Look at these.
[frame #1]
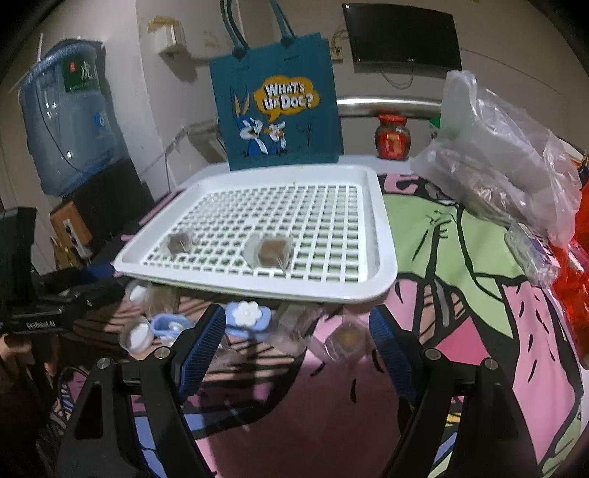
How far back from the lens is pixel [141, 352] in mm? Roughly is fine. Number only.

160

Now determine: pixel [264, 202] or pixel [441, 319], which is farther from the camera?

pixel [264, 202]

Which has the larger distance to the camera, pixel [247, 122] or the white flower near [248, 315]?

pixel [247, 122]

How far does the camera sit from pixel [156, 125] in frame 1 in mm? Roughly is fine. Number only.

446

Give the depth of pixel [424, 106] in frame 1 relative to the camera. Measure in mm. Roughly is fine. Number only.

408

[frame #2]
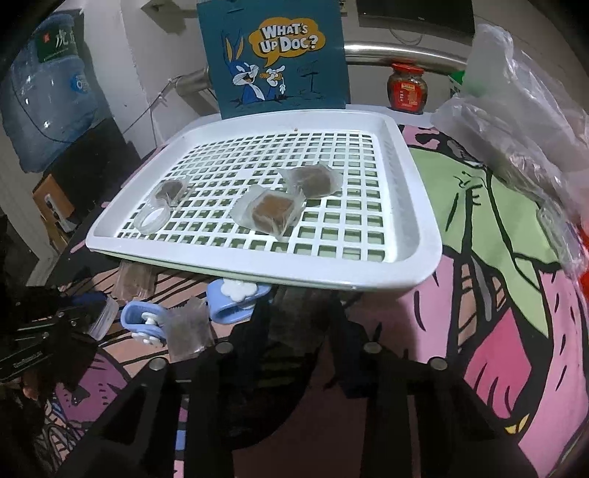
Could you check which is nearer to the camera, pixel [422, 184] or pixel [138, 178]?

pixel [422, 184]

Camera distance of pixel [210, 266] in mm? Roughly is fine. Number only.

117

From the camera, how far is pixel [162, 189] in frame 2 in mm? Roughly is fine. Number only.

203

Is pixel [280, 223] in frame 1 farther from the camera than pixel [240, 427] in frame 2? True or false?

True

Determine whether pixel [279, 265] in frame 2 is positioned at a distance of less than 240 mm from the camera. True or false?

True

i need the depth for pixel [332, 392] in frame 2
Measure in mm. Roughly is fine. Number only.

98

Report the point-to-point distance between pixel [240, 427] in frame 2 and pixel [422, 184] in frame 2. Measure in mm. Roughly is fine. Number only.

193

